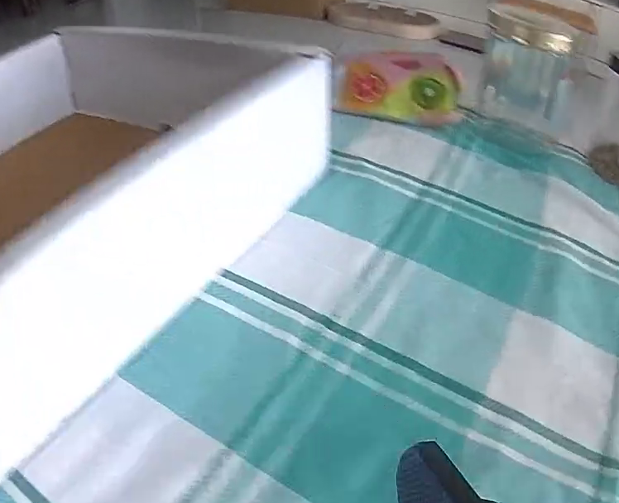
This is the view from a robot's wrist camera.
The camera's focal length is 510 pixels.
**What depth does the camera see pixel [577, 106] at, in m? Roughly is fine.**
0.44 metres, roughly.

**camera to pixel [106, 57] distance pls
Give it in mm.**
Roughly 438 millimetres from the viewpoint.

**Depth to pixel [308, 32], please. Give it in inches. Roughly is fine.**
Somewhere near 97 inches.

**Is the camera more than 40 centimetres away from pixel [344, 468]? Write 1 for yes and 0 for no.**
0

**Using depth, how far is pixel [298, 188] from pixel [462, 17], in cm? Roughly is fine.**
That's roughly 261 centimetres.

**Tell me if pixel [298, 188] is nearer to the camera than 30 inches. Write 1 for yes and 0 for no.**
1

